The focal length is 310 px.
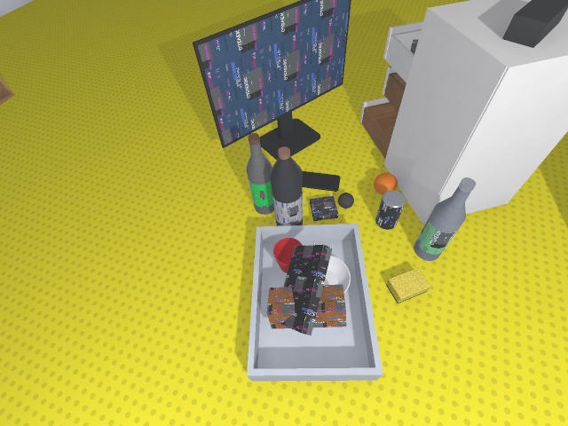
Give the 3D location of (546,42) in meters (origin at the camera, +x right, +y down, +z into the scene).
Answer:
(0.521, -0.340, 0.621)

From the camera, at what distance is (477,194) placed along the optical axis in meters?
0.926

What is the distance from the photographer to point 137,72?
1658 mm

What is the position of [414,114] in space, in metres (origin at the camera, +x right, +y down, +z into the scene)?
(0.375, -0.281, 0.895)

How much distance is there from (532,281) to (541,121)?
43.4 centimetres

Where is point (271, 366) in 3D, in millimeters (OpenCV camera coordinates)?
(-32, 380, 771)

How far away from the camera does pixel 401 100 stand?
0.965 m

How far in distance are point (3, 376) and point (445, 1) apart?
271.2 centimetres

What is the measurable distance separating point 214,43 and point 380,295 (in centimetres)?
81.4

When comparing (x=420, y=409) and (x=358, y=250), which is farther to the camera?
(x=358, y=250)

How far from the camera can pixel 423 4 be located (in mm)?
1944

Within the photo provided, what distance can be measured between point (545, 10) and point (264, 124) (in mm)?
781

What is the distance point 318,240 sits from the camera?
96.9cm

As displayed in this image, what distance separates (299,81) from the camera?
1.101 meters

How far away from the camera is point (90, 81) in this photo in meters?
1.632

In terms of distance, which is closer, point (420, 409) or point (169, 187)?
point (420, 409)

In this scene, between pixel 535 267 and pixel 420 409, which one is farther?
pixel 535 267

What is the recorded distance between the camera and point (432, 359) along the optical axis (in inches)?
30.01

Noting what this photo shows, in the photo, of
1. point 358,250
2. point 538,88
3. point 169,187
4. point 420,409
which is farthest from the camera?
point 169,187

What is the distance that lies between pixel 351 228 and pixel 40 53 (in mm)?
2132

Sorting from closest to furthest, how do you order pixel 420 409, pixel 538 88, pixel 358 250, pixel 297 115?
pixel 538 88
pixel 420 409
pixel 358 250
pixel 297 115

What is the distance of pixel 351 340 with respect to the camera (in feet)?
2.614

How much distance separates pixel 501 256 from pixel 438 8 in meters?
0.691
